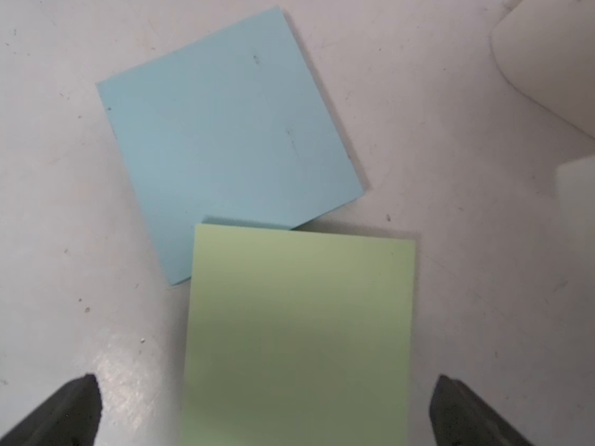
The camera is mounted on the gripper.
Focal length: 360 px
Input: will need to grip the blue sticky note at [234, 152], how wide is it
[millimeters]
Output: About 75 mm.
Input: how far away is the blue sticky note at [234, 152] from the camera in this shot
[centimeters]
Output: About 13.1 cm.
